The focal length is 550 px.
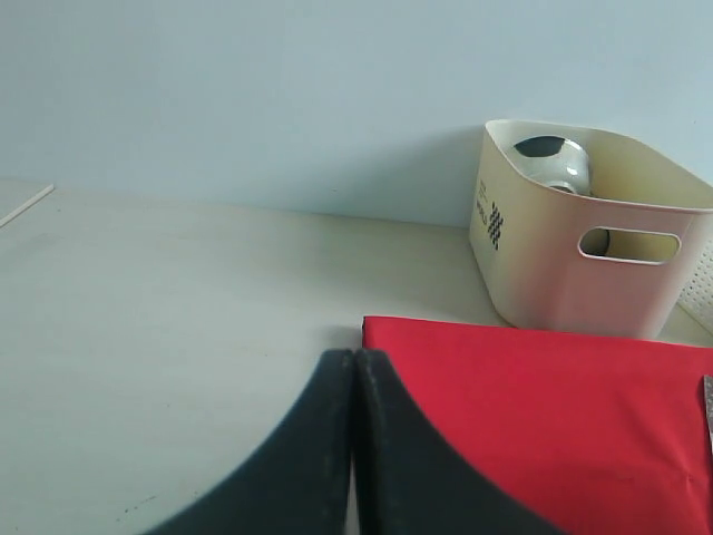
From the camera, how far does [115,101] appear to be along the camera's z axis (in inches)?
24.94

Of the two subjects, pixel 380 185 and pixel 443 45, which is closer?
pixel 443 45

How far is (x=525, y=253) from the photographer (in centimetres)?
48.4

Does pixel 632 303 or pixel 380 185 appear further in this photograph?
pixel 380 185

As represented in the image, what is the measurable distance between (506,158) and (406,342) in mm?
200

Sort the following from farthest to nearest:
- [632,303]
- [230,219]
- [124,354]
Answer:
[230,219] → [632,303] → [124,354]

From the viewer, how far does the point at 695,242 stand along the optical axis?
447 millimetres

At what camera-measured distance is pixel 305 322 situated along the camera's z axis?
48.6 cm

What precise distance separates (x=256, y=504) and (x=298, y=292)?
0.468 m

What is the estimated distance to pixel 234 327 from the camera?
18.55 inches

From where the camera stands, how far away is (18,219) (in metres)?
0.607

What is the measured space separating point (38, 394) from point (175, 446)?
11.1 centimetres

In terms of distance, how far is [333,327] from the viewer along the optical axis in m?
0.485

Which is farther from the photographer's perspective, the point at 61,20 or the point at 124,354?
the point at 61,20

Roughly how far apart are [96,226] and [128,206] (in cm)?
6.1

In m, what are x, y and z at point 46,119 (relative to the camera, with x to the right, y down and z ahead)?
(-0.359, -0.143, 0.646)

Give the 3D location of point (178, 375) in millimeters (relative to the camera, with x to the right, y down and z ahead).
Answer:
(-132, 99, 413)

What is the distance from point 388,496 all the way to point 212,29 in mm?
608

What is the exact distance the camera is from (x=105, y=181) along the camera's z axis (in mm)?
682

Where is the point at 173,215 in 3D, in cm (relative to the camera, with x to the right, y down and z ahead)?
(-21.5, -3.2, 65.2)

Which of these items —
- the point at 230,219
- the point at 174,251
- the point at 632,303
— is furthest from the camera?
the point at 230,219

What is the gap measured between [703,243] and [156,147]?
57.3 centimetres

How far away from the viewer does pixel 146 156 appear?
0.666 m
